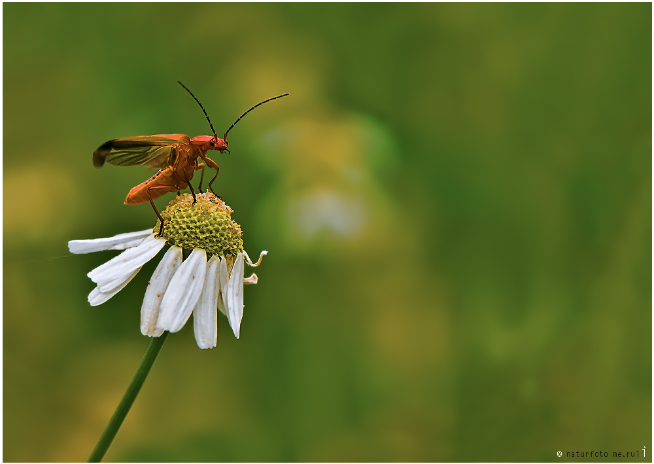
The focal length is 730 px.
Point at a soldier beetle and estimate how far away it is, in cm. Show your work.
Pixel: (166, 159)
Edges: (94, 165), (288, 93)
Span in pixels = sqrt((288 - 94)^2 + (165 - 93)^2) = 207 px
Real span ≈ 1.7 cm
Distance from the camera = focal length * real span / span in pixels = 730 * 1.7 / 207 = 6.0 cm
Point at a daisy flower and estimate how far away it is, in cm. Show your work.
Pixel: (180, 269)
Edges: (70, 249), (256, 265)
Span in pixels = sqrt((256 - 70)^2 + (265 - 249)^2) = 187 px
Real span ≈ 1.6 cm
Distance from the camera = focal length * real span / span in pixels = 730 * 1.6 / 187 = 6.2 cm
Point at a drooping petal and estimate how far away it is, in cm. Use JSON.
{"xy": [208, 307], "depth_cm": 5.8}
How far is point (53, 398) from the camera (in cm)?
8.9
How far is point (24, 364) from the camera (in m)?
0.089
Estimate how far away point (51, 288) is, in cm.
9.2
